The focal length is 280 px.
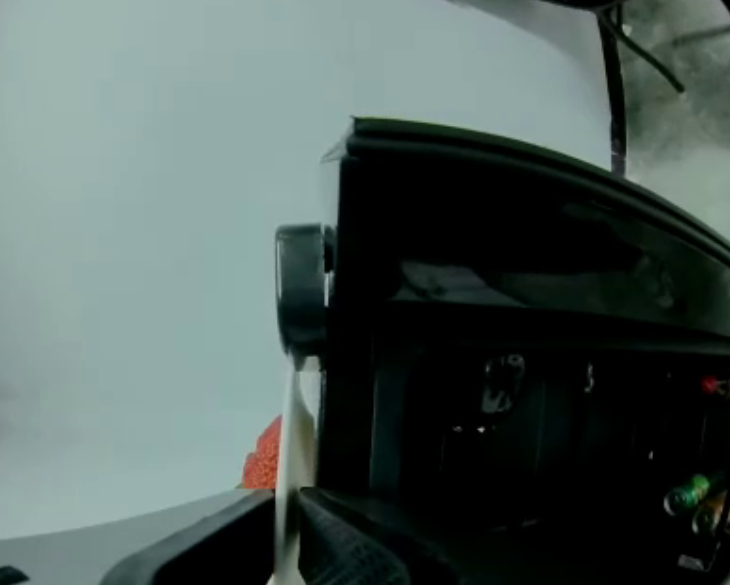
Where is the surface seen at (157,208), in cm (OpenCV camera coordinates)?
(-53.1, -24.9, 63.2)

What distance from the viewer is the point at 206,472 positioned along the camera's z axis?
0.685 m

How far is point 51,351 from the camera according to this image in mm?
612

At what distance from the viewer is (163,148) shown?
599 mm

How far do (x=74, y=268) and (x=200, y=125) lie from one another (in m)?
0.577

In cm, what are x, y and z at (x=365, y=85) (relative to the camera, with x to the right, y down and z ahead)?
(2.2, -51.8, 67.2)

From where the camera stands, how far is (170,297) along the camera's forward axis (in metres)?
0.692

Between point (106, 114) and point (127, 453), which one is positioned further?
point (127, 453)

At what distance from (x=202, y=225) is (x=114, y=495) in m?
0.869

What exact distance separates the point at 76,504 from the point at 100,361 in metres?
0.487

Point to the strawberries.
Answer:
(263,459)

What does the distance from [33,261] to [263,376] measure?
0.881 meters

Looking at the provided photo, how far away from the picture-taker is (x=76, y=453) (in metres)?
0.586

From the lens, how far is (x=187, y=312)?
28.06 inches

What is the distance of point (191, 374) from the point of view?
0.751 m

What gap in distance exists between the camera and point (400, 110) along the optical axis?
70.2cm
